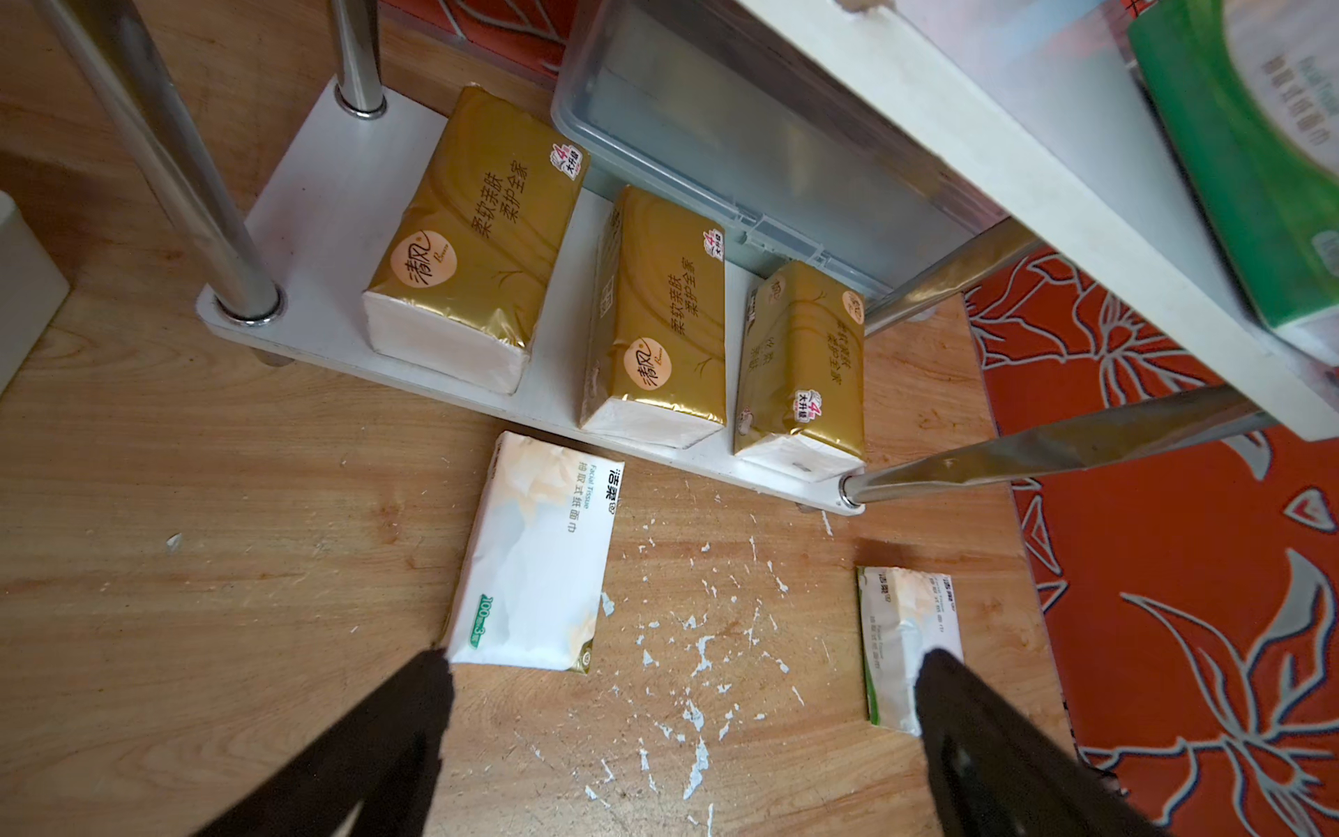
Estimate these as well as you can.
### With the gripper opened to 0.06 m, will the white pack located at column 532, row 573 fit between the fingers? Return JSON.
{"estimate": false}

